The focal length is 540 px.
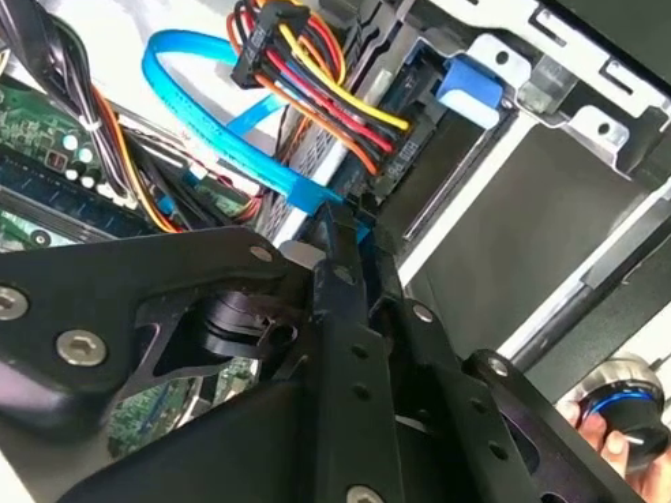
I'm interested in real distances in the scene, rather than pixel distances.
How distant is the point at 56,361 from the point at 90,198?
259 mm

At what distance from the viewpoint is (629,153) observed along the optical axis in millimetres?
150

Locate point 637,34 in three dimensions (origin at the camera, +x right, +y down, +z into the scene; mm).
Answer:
(67, -48, 125)

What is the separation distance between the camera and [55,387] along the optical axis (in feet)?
0.200

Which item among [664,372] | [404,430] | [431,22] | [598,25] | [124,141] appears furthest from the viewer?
[664,372]

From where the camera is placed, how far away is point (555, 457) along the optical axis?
0.101m

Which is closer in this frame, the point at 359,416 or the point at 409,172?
the point at 359,416

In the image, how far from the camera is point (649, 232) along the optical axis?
15.5cm

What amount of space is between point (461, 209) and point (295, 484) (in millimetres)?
116

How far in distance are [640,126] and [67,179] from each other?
0.271m

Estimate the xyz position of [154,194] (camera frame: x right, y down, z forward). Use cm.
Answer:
(-8.8, -2.8, 26.2)

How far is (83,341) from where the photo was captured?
0.068 metres

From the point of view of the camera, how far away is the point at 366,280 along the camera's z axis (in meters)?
0.141

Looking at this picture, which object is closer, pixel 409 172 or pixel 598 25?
pixel 598 25

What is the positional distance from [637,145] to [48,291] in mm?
145

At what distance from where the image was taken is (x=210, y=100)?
297mm

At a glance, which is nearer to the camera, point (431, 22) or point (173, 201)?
point (431, 22)

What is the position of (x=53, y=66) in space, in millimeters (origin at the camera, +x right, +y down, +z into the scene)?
(-112, -74, 211)

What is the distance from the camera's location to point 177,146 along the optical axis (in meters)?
0.303

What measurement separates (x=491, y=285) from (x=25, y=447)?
203 millimetres

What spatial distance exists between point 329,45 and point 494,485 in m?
0.156

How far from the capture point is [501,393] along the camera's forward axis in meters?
0.112

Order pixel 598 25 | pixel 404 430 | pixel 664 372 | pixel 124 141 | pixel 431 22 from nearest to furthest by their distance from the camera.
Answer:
pixel 404 430, pixel 598 25, pixel 431 22, pixel 124 141, pixel 664 372
